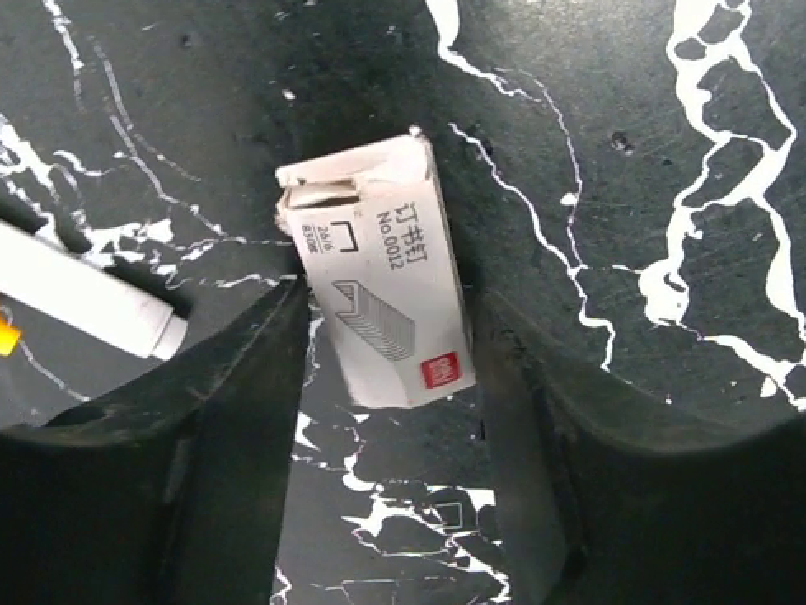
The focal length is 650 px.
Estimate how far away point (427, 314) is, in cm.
14.0
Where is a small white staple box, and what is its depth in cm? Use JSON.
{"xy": [361, 210], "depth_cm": 12.6}
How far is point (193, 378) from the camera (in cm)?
8.9
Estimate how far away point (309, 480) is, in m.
0.19
